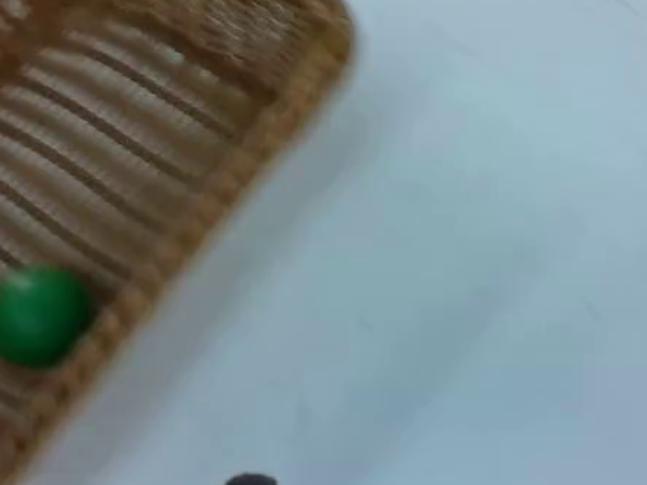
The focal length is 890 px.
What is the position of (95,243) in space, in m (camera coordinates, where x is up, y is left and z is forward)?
(-0.001, 0.132, 0.510)

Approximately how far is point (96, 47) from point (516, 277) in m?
0.29

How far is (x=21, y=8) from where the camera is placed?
561mm

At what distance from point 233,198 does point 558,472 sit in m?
0.21

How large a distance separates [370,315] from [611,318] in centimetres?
12.7

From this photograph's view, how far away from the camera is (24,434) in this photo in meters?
0.38

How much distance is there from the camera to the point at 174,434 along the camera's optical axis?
0.46 m

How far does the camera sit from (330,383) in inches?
18.54

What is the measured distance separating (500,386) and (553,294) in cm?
6.1

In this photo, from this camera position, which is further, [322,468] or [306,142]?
[306,142]

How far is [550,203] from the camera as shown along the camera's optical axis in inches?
20.33

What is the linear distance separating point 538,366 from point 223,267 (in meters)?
0.18

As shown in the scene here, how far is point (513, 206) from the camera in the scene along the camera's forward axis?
51.6 cm

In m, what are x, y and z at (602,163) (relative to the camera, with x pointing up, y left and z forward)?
(0.045, -0.160, 0.527)

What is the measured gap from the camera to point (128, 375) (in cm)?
47.6

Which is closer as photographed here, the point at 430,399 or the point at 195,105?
the point at 430,399

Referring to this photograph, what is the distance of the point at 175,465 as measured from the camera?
454 millimetres

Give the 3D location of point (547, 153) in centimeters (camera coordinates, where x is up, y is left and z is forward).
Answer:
(5.1, -13.0, 53.1)

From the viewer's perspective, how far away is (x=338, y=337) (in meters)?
0.48

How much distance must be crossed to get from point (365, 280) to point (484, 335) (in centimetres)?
7.2
